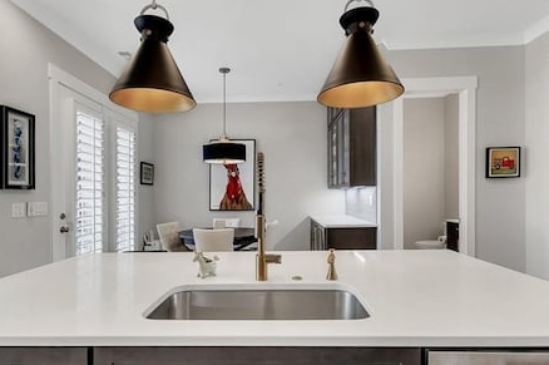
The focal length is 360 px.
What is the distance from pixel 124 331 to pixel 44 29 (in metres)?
3.07

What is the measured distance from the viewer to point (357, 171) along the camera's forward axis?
4020mm

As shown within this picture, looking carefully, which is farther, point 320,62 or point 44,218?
point 320,62

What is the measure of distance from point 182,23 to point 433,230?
4.66 metres

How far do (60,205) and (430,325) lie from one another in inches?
125

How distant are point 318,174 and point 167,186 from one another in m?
2.45

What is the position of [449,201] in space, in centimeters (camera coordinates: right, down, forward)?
(266, 29, 560)

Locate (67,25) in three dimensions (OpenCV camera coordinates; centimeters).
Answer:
(-187, -140, 312)

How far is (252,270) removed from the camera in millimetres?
1656

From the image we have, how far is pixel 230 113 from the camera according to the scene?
573 cm

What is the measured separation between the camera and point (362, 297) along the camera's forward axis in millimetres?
1225

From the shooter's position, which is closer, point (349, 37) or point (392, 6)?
point (349, 37)

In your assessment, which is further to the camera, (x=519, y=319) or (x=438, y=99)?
(x=438, y=99)

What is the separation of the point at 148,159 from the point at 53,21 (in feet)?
8.69

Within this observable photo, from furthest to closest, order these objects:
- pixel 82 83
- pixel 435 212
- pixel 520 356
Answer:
pixel 435 212, pixel 82 83, pixel 520 356

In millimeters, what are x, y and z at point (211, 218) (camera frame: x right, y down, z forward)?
(-1045, 596, 5743)

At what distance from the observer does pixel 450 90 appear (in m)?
3.64

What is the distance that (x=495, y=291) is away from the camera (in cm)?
129

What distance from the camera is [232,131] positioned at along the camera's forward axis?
5731 millimetres

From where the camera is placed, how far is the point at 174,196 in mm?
5693

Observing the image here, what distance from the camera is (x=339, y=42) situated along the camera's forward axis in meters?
3.62

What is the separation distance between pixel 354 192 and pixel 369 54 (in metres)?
3.96

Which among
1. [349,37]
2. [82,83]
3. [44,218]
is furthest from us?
[82,83]
